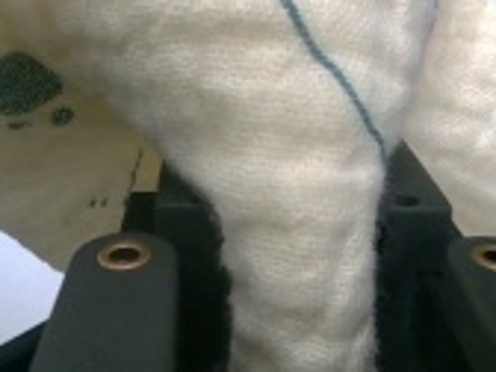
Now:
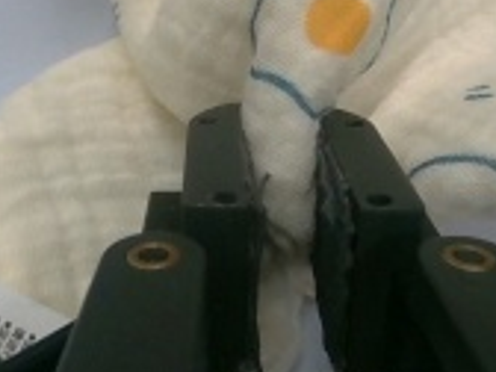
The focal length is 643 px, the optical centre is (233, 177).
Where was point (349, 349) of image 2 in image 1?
on the gripper
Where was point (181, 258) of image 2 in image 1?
on the gripper
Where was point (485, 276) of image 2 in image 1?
on the gripper
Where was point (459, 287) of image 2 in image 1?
on the gripper
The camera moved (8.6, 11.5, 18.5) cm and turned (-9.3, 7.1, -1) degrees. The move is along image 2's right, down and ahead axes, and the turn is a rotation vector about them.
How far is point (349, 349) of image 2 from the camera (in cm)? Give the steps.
Match in image 1: it moves with the camera, so can't triangulate
Depth ~ 8.2 cm
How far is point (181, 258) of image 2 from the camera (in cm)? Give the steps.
Match in image 1: it moves with the camera, so can't triangulate
Depth ~ 7.5 cm
